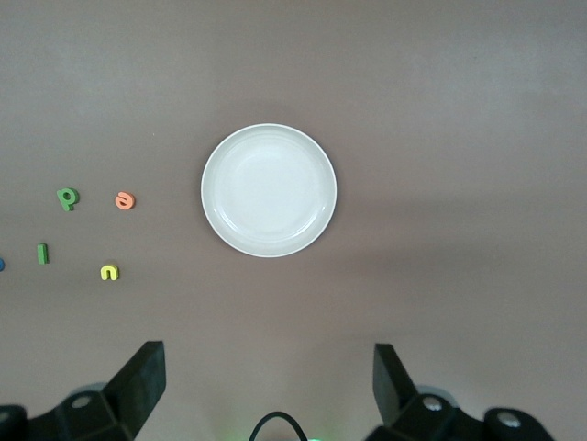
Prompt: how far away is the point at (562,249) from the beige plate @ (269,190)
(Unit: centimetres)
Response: That's roughly 50.6 cm.

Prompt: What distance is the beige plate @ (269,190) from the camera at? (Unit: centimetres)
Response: About 54.1 cm from the camera.

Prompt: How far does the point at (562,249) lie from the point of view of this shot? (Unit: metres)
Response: Depth: 0.597 m.

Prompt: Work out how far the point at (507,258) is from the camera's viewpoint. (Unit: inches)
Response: Maybe 23.4 in.

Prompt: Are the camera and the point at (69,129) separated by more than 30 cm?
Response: yep

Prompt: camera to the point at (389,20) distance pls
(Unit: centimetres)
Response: About 49.6 cm from the camera.

